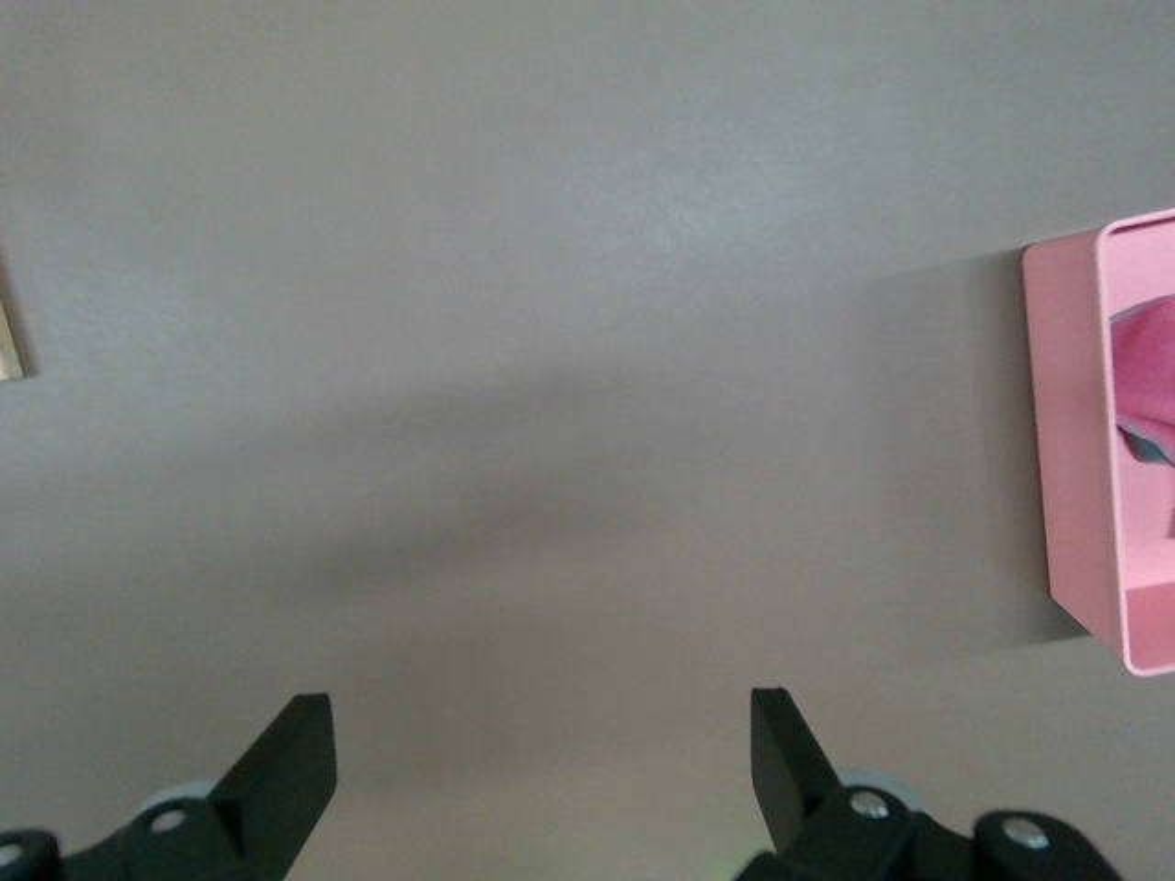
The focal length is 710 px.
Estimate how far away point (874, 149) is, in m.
0.529
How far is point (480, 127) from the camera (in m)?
0.531
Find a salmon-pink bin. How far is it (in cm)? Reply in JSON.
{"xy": [1107, 503], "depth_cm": 49.2}
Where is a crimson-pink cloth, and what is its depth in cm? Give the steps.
Pixel: (1144, 329)
Endpoints: (1142, 303), (1142, 459)
Size in pixels = 459 − 303 = 156 px
Actual size ≈ 12.5 cm
Depth = focal length × actual size ÷ size in pixels = 710 × 12.5 ÷ 156 = 56.9 cm
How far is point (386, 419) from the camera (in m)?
0.578
